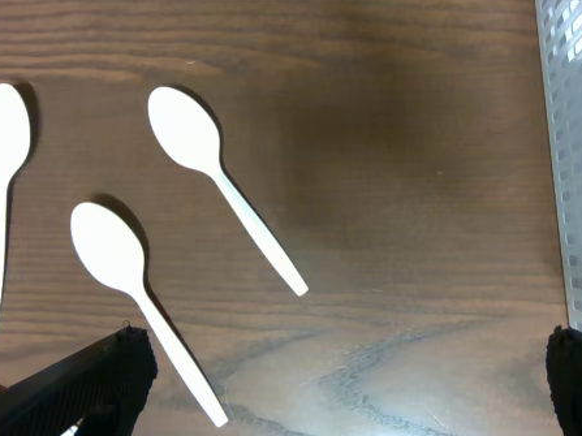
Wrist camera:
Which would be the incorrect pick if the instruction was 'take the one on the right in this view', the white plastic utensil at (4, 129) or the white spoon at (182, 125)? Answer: the white plastic utensil
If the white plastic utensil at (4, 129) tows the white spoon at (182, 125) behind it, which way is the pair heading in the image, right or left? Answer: left
